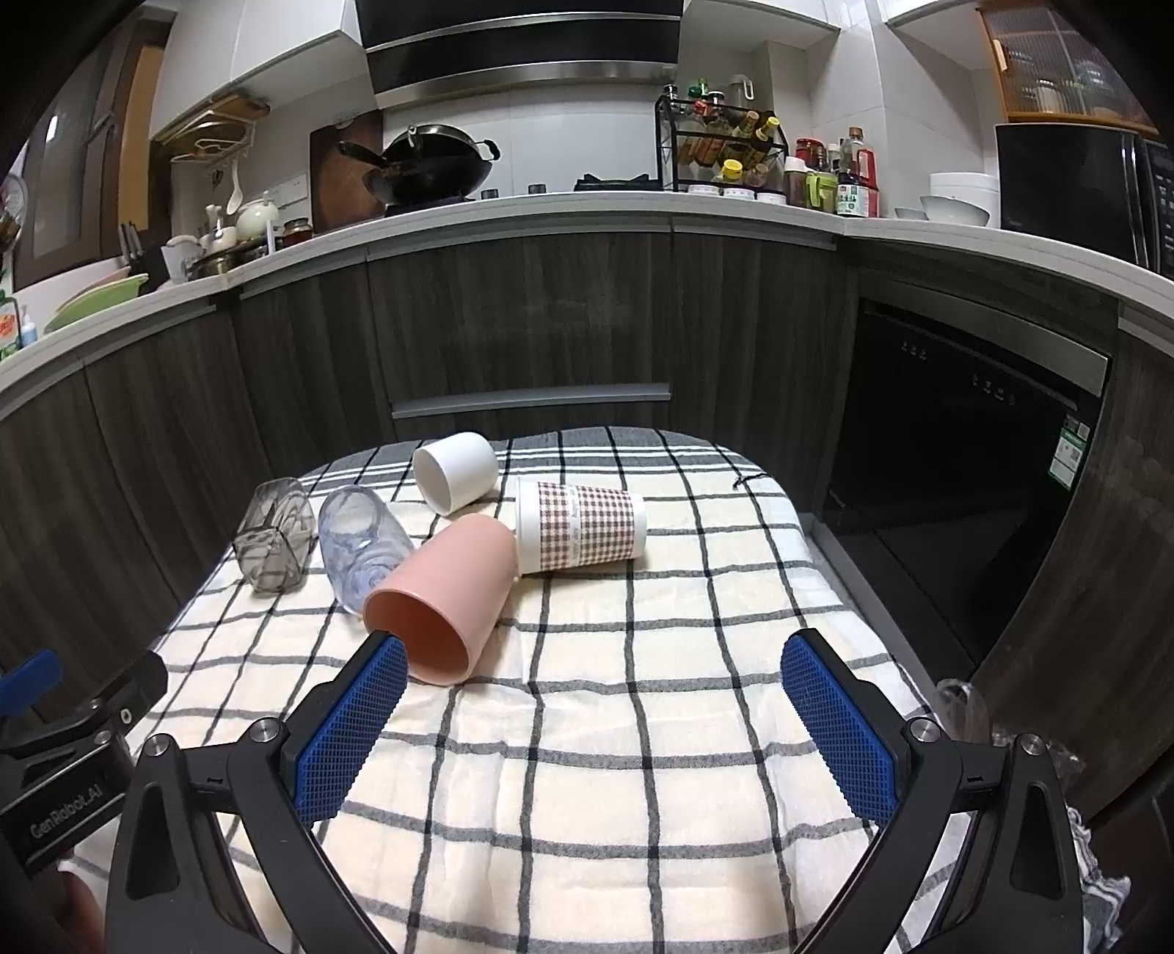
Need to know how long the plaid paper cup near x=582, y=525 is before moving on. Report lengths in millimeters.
95 millimeters
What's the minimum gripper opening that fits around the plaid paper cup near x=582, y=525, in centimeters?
6 centimeters
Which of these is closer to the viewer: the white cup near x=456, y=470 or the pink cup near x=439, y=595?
The pink cup
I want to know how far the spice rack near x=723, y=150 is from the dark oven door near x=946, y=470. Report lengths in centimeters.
101 centimeters
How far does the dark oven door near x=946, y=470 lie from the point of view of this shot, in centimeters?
57 centimeters
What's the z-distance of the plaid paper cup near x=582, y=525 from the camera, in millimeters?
311 millimeters
